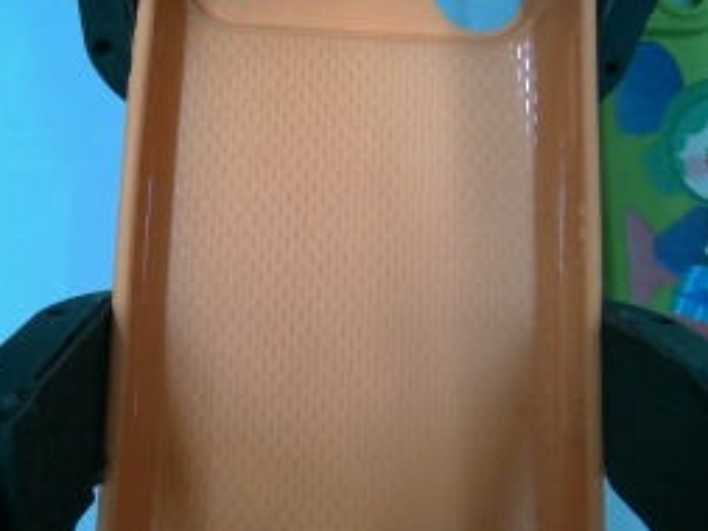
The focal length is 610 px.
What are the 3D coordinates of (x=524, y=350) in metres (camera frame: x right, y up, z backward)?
(0.024, -0.012, -0.091)

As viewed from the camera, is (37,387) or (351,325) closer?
(37,387)

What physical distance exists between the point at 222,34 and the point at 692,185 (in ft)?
0.455

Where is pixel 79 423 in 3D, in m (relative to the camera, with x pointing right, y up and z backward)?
(-0.033, -0.019, -0.069)

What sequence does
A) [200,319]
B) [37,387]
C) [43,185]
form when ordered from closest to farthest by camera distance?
[37,387] < [200,319] < [43,185]

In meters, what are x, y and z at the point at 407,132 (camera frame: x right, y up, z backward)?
(0.008, 0.020, -0.094)

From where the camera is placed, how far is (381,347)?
88 millimetres

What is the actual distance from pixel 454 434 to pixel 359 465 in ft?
0.047

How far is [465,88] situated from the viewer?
3.82 inches

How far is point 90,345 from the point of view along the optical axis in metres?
0.072

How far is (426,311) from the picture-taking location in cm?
9.0

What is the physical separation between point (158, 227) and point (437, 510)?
0.056 metres

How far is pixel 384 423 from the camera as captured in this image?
8.6cm

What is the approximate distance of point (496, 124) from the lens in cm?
9.7

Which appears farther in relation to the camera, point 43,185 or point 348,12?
point 43,185

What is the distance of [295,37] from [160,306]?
0.046 metres

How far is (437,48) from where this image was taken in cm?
9.7

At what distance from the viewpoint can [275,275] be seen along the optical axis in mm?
88

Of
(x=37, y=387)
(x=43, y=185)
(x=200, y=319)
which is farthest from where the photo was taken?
(x=43, y=185)

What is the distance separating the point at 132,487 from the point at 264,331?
0.028 meters

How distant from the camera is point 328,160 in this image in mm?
92

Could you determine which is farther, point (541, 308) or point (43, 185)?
point (43, 185)

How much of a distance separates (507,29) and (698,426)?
0.064m
